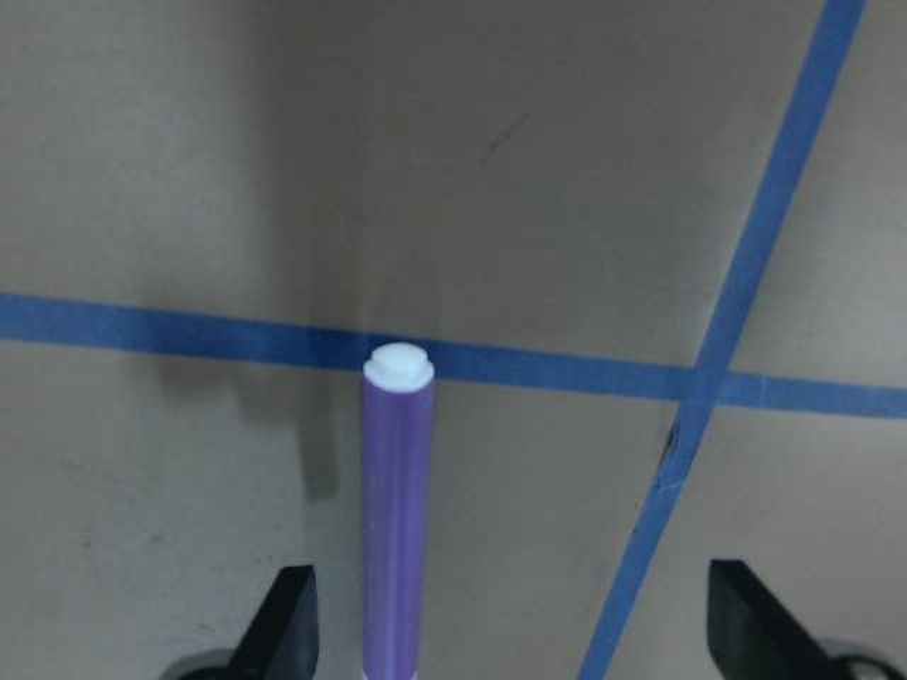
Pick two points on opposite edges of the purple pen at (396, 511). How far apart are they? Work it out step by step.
Real size ≈ 1.7 cm
Opposite edges: (363, 511), (425, 511)
Size in pixels = 425 - 363 = 62 px
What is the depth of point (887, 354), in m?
0.202
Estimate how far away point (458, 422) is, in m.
0.181
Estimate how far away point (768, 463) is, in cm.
21.1
